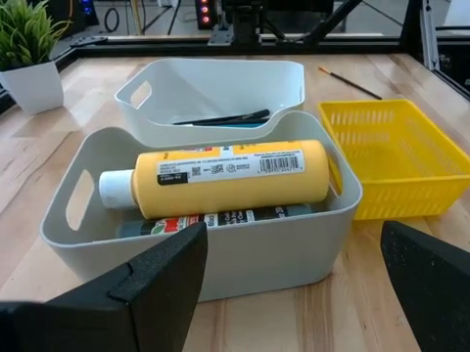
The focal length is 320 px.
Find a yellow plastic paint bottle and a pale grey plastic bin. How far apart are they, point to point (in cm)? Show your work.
Yellow plastic paint bottle: pixel (230, 176), depth ~ 22.0 cm
Pale grey plastic bin: pixel (274, 240), depth ~ 19.4 cm
Gap across the image ~ 4.9 cm
Depth gap = 22.0 - 19.4 = 2.6 cm
Straight-line distance = sqrt(gap across the image**2 + depth gap**2) = sqrt(4.9**2 + 2.6**2) = 5.5 cm
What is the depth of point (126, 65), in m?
0.64
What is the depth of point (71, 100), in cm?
50.4
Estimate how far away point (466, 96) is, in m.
0.52
